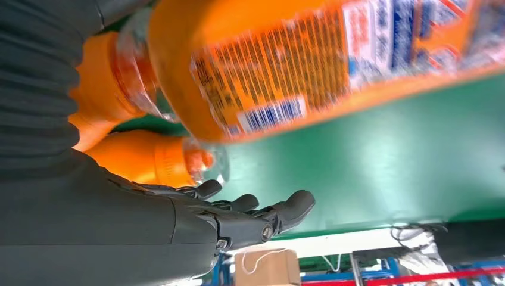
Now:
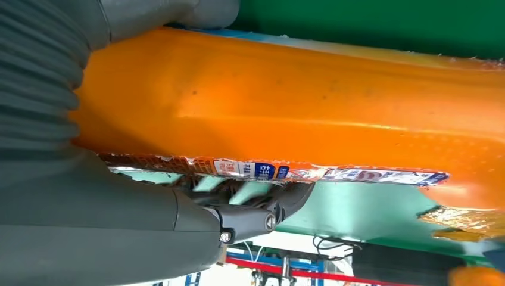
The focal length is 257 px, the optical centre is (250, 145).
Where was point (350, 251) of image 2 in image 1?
[432, 238]
